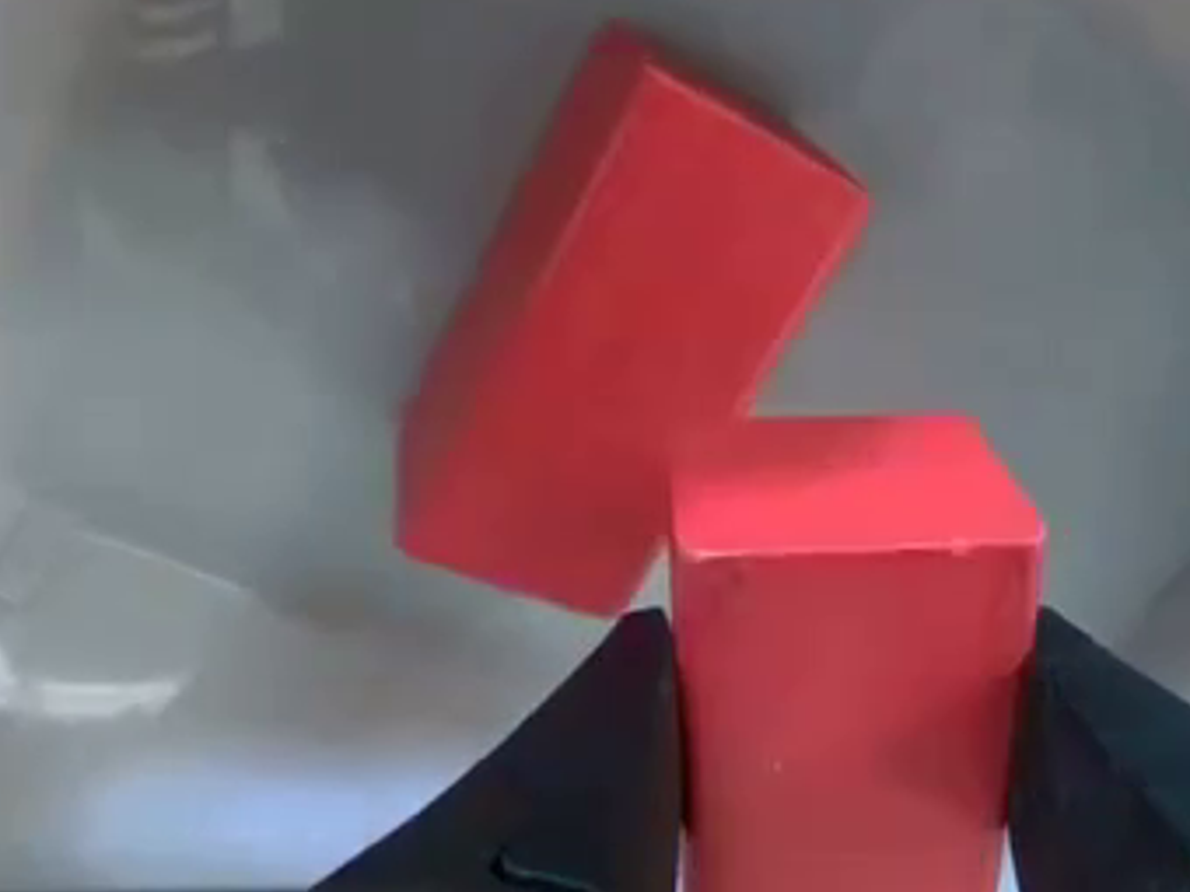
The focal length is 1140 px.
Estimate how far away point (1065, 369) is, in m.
0.176
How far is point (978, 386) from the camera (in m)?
0.175
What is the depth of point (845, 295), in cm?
16.5
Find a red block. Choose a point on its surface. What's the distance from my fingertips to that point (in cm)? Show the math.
Where the fingertips would meet: pixel (830, 661), depth ≈ 10.9 cm
Red block: pixel (680, 225), depth ≈ 12.0 cm
Ahead = object depth − fingertip depth = 12.0 − 10.9 = 1.1 cm
Right of the fingertips ≈ -1.5 cm
Down from the fingertips ≈ -4.4 cm
Total distance = √(ahead² + right² + down²) = √(1.1² + (-1.5)² + (-4.4)²) = 4.8 cm
